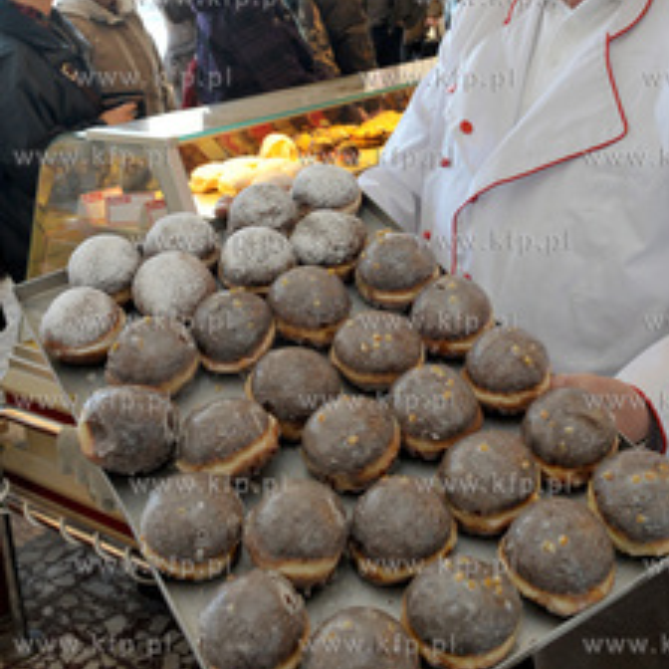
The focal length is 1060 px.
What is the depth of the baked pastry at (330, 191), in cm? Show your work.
Edges: (291, 189), (360, 189)
True size ~ 8.0 cm
Size in the image = 360 - 291 = 69 px
Distance from the camera = focal length * true size / size in the image = 1060 * 8.0 / 69 = 122.9 cm
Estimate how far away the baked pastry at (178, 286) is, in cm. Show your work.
Edges: (131, 286), (215, 286)
True size ~ 8.7 cm
Size in the image = 215 - 131 = 84 px
Distance from the camera = focal length * true size / size in the image = 1060 * 8.7 / 84 = 109.8 cm
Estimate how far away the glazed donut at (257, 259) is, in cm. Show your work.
Edges: (218, 261), (296, 261)
True size ~ 8.3 cm
Size in the image = 296 - 218 = 78 px
Distance from the camera = focal length * true size / size in the image = 1060 * 8.3 / 78 = 112.8 cm
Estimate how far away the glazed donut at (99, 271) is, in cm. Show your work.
Edges: (71, 253), (135, 274)
True size ~ 7.1 cm
Size in the image = sqrt((135 - 71)**2 + (274 - 253)**2) = 67 px
Distance from the camera = focal length * true size / size in the image = 1060 * 7.1 / 67 = 112.3 cm
